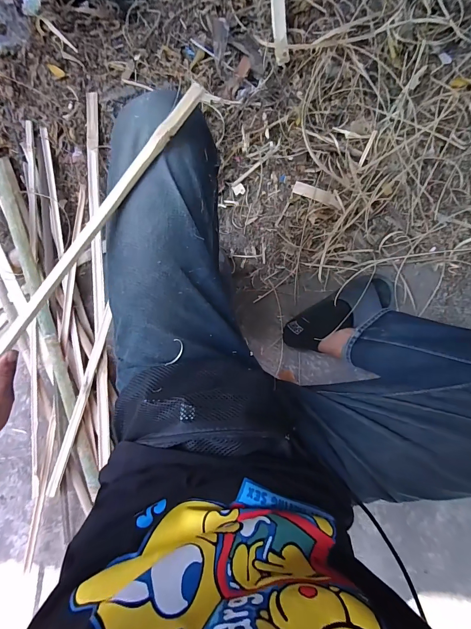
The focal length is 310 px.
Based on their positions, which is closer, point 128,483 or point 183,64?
point 128,483

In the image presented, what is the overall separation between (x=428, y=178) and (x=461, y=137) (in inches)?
4.32

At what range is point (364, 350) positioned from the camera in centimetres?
61.0

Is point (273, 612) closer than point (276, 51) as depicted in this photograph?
Yes

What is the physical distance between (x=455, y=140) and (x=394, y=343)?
0.548 metres

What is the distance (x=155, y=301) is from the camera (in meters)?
0.389

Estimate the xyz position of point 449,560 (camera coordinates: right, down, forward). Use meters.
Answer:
(0.537, 0.615, 0.829)

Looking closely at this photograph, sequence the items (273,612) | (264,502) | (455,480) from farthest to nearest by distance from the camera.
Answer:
(455,480)
(264,502)
(273,612)

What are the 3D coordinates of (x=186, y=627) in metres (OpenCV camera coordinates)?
(-0.035, 0.218, 0.229)

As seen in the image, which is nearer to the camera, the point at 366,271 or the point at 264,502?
the point at 264,502

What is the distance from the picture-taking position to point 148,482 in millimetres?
350

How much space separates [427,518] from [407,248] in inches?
27.18

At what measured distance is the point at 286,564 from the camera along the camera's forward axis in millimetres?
307

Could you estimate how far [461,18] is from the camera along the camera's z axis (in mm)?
716

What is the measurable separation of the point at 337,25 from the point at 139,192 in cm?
69.4

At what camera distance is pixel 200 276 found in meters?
0.410

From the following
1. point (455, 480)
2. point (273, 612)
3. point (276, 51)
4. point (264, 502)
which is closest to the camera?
point (273, 612)

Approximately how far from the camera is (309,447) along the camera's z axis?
42.2 centimetres

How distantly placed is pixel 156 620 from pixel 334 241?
2.437 ft

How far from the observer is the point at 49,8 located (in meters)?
0.696

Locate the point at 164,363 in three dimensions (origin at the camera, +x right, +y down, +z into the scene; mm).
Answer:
(-96, 64, 420)

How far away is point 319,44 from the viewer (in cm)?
68.2

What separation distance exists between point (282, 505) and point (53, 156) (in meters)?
0.876
